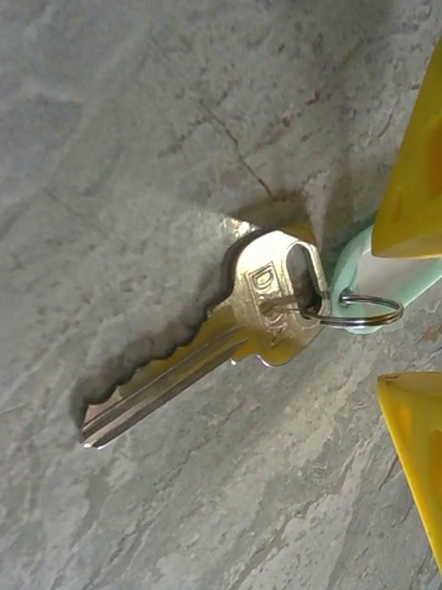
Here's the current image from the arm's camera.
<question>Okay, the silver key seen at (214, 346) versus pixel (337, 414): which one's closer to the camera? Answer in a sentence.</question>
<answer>Looking at the silver key seen at (214, 346) and pixel (337, 414), the camera sits closer to the silver key seen at (214, 346).</answer>
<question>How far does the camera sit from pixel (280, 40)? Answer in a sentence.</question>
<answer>Pixel (280, 40) lies at roughly 80 mm from the camera.</answer>
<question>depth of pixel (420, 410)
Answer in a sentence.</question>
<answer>Pixel (420, 410) sits 73 mm from the camera.</answer>
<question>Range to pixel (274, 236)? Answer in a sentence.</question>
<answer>The camera is separated from pixel (274, 236) by 86 mm.</answer>
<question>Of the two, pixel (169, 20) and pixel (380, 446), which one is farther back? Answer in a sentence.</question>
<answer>When pixel (169, 20) and pixel (380, 446) are compared by camera distance, the farther is pixel (380, 446).</answer>
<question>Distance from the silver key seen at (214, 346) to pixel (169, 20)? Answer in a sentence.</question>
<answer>In the real scene, pixel (169, 20) and the silver key seen at (214, 346) are separated by 49 mm, point to point.</answer>
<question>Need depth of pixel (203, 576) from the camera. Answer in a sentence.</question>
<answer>The camera depth at pixel (203, 576) is 93 mm.</answer>
